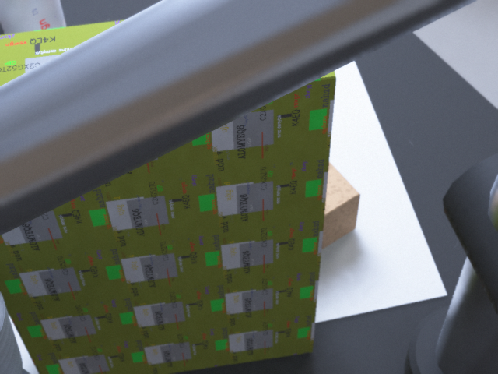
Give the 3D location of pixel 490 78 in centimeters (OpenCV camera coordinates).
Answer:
(46.6, -20.9, 173.0)

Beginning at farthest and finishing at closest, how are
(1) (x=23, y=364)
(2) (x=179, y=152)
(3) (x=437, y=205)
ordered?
(3) (x=437, y=205) → (1) (x=23, y=364) → (2) (x=179, y=152)

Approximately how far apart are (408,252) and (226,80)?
1.413ft

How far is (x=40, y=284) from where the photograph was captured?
51.4 cm

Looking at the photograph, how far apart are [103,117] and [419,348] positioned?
0.38m

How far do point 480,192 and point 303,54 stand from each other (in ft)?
0.70

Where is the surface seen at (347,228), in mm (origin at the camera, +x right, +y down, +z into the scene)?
(76, 32, 697)

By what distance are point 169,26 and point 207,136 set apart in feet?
0.46

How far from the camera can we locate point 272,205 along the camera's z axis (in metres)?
0.48

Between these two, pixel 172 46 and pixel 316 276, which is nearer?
pixel 172 46

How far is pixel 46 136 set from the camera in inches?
11.81

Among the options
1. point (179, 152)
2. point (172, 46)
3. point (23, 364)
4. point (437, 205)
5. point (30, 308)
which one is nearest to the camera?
point (172, 46)

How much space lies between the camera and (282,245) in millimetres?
520

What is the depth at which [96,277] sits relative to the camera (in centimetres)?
51.8

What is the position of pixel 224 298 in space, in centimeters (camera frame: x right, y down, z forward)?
(-1.5, 7.0, 56.1)

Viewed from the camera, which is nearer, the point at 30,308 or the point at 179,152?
the point at 179,152

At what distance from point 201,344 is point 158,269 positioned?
10.7 cm

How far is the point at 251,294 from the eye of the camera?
56.3cm

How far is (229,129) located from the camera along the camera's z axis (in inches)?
16.84

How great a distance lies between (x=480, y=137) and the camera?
759 millimetres

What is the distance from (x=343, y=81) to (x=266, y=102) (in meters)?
0.50

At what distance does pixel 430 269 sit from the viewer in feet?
2.24

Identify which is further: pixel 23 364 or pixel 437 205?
pixel 437 205
